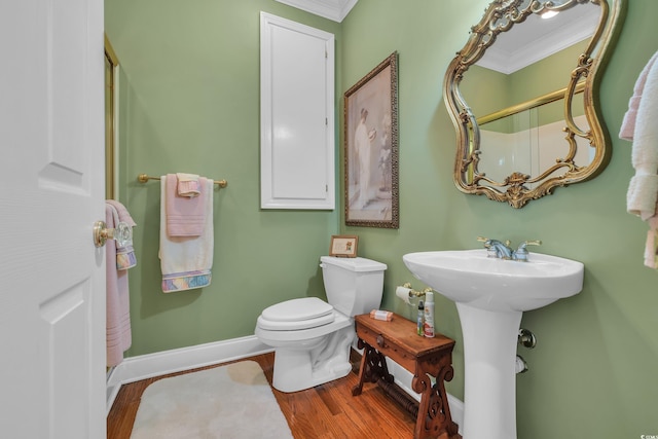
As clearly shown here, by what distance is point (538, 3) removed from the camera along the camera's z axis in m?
1.04

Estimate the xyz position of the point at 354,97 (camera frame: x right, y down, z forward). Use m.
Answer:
(0.19, -0.94, 2.14)

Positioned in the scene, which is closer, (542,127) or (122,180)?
(542,127)

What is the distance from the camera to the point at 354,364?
188 cm

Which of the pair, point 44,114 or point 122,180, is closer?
point 44,114

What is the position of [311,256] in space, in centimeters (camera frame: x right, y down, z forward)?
(-15, 30, 225)

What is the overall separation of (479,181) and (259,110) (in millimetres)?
1598

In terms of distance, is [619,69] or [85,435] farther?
[619,69]

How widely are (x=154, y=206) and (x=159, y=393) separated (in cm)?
111

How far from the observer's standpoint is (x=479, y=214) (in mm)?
1245

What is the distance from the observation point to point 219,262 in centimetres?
197

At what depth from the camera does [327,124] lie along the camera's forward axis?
7.56 ft

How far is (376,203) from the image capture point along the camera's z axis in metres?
1.88

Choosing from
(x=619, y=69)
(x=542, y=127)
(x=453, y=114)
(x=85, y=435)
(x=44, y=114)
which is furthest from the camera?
(x=453, y=114)

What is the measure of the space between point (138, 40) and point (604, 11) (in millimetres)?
2302

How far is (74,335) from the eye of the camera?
54 centimetres

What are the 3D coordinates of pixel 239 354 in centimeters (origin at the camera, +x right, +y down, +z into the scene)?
(-64, 96, 199)

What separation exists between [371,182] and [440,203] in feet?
1.95

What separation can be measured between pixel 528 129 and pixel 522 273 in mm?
603

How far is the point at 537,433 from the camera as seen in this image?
1.05m

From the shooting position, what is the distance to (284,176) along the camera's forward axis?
2.15 metres

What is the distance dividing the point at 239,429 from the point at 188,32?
2.39m

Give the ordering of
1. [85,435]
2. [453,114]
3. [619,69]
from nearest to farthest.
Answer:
[85,435], [619,69], [453,114]
